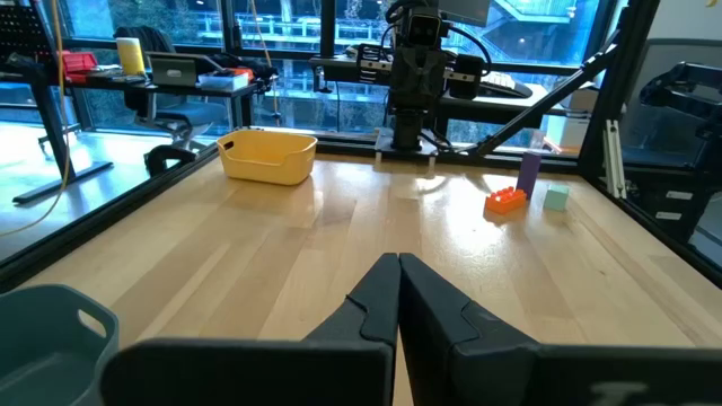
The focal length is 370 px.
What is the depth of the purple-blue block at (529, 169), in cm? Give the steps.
Actual size ≈ 6.2 cm
Edge pixels: (524, 191), (533, 154)
Size in the image = sqrt((533 - 524)^2 + (191 - 154)^2) = 38 px
Depth = focal length * actual size / size in the image = 370 * 6.2 / 38 = 60.4 cm
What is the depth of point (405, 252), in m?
0.448
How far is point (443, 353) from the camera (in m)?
0.061
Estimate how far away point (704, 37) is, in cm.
208.6
